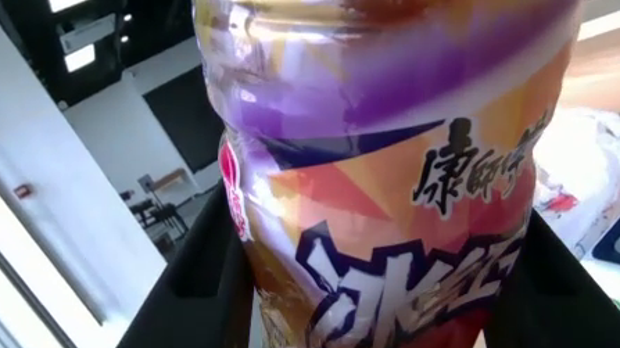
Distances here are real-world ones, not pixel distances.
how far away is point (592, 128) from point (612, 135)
Straight line: 3.9 cm.
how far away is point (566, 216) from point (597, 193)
Straight line: 4.3 cm.
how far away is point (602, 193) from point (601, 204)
Straight line: 1.6 cm.
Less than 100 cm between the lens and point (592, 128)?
Yes.
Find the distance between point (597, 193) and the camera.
Roughly 45.6 cm.
